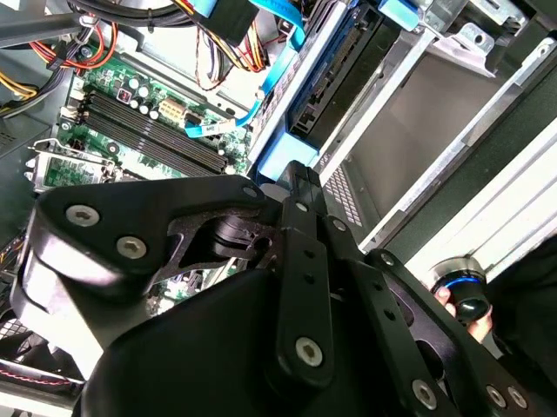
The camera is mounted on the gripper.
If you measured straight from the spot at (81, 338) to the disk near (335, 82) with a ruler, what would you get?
~14.3 cm
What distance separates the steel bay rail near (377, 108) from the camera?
~16.6 cm
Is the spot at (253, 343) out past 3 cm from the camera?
yes
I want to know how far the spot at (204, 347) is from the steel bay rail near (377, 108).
~14.1 cm
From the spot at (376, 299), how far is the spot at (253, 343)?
~3.6 cm
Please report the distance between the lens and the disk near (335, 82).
~16.1 cm
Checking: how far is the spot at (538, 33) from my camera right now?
~13.6 cm
